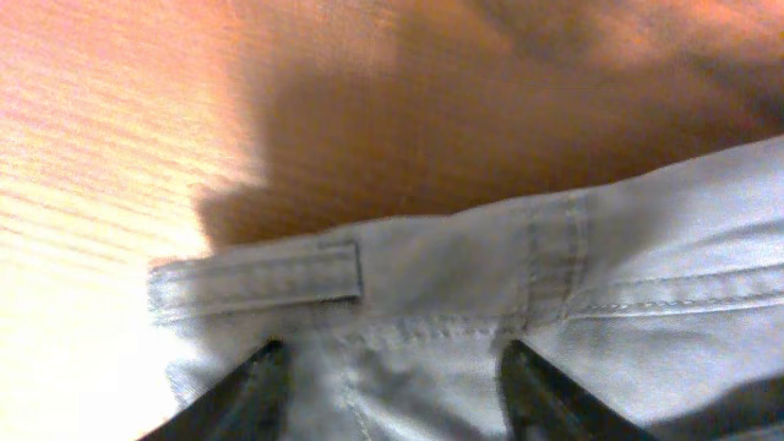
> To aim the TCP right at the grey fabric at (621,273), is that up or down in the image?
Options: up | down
up
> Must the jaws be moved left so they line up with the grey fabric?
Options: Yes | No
No
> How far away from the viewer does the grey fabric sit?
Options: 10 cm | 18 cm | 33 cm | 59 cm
10 cm
